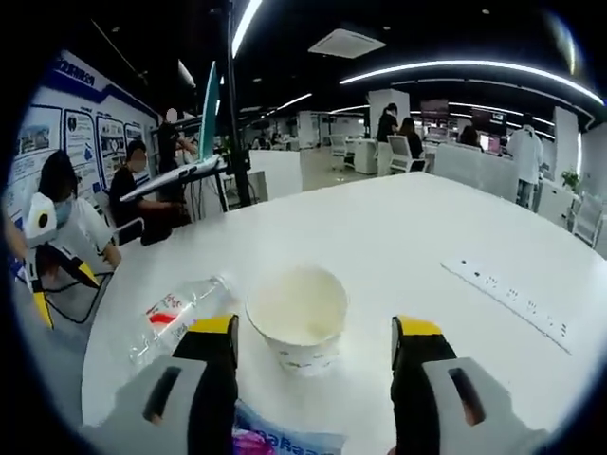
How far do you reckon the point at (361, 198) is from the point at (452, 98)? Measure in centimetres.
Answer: Roughly 492.6 centimetres
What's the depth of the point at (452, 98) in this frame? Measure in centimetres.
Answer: Roughly 296.1 centimetres
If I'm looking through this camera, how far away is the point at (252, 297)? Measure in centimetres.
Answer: Roughly 13.0 centimetres
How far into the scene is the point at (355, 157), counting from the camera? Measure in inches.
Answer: Roughly 160.5 inches
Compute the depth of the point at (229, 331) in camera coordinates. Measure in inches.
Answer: Roughly 3.1 inches
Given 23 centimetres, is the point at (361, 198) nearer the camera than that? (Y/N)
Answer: N
